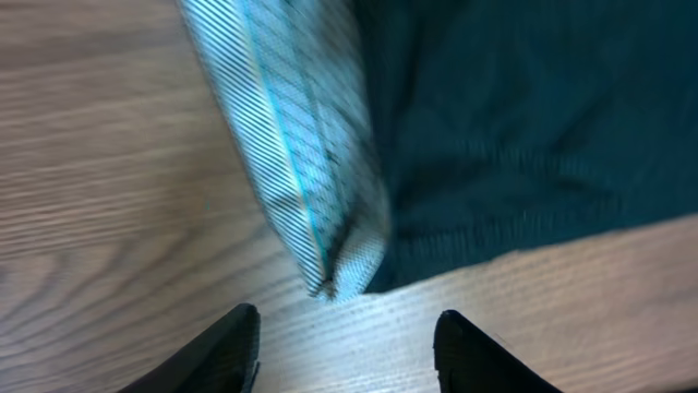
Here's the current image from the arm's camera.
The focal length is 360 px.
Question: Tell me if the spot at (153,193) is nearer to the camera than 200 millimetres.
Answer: Yes

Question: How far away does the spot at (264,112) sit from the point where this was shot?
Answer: Around 154 millimetres

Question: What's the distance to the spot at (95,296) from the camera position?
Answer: Around 181 millimetres

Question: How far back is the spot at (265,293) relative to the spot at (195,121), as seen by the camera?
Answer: Around 35 millimetres

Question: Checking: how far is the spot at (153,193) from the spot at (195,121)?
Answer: Around 41 millimetres

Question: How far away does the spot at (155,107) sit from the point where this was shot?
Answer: Around 154 millimetres

